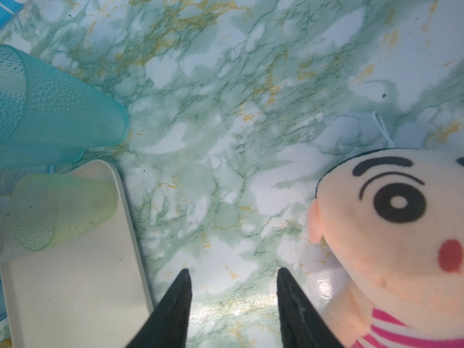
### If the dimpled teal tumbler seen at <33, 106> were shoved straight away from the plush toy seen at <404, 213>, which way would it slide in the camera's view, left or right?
Left

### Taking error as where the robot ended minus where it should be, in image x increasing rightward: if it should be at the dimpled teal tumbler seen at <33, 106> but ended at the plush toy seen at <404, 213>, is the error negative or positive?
Positive

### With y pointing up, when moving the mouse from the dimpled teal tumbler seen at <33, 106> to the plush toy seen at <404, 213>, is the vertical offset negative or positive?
Negative

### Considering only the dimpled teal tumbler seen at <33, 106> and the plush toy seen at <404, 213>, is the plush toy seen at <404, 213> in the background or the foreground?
The foreground

